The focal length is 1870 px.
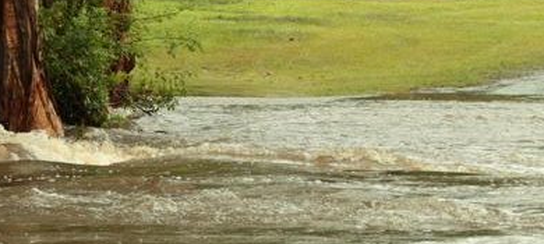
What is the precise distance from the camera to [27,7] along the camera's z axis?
18.1 meters

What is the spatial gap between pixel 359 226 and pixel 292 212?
82cm

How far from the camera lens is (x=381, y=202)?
13.6 meters

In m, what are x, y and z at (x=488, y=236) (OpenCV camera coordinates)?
(1.40, 0.74, 12.13)

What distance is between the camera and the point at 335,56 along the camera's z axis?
30485 millimetres

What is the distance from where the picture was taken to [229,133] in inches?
798

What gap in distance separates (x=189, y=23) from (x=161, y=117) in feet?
32.4

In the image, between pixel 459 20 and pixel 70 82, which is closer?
pixel 70 82

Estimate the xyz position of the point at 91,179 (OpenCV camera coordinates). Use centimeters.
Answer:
(-146, 46, 1515)

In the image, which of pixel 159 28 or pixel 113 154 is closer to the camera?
pixel 113 154

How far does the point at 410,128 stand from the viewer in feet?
68.5

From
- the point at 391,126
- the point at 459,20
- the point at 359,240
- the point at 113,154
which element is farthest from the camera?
the point at 459,20

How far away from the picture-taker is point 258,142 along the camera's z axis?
19.1 m

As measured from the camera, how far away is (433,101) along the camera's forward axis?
978 inches

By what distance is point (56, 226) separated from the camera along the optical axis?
40.7ft

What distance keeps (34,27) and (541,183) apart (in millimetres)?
5571

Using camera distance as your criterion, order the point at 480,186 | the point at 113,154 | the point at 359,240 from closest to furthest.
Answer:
the point at 359,240
the point at 480,186
the point at 113,154

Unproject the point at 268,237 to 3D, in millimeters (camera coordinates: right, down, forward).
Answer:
(-22, 738, 11943)

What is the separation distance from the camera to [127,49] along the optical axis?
20.7 metres

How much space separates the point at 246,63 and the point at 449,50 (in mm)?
3857

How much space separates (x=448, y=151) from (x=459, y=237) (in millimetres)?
6549

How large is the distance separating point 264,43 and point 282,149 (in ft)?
43.3

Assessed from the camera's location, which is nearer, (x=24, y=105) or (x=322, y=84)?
(x=24, y=105)
